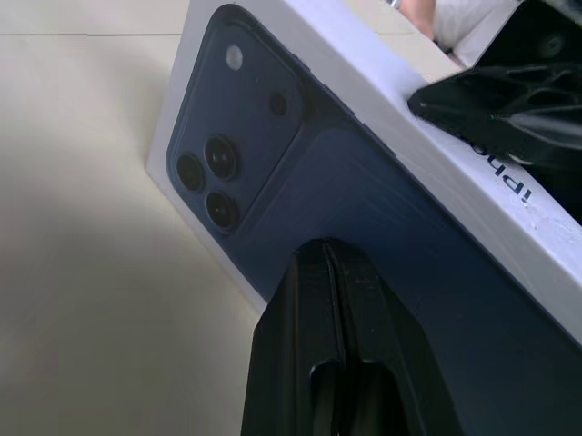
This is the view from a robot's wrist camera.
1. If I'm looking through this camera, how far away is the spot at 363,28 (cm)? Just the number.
9.4
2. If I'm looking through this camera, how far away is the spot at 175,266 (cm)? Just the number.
12.7
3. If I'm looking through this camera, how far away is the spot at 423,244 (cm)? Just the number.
8.3
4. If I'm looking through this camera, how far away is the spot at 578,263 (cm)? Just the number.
7.2
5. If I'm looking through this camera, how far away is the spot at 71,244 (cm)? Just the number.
11.5
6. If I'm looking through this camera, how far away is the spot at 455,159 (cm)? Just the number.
7.5
